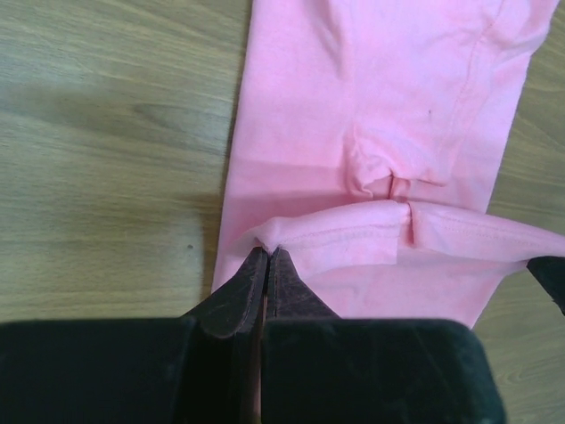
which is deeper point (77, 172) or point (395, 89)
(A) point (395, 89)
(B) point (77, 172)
A
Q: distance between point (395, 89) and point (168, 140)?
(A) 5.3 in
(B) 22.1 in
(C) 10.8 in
A
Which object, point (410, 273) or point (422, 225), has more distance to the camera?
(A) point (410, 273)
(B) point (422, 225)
A
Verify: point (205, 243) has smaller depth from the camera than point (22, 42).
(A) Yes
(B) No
B
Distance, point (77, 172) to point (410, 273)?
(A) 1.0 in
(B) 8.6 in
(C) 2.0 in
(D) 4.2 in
B
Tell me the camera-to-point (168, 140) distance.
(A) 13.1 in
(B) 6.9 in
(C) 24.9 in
B
